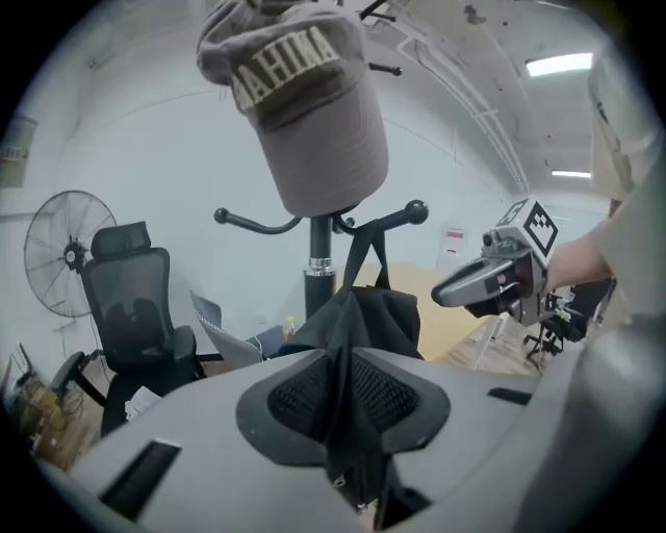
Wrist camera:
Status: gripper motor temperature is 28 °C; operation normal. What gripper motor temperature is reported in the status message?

28 °C

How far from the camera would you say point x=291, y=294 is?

1.202 metres.

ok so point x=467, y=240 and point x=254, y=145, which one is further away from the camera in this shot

Point x=467, y=240.

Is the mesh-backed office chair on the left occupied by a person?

No, the chair on the left has nobody sitting in it.

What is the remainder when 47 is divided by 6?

5

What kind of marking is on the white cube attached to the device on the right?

A black-and-white square fiducial pattern

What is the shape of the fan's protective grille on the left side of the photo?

The fan's grille is round.

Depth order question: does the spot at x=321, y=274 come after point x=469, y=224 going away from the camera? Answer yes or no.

No.

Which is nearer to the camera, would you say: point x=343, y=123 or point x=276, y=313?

Point x=343, y=123.

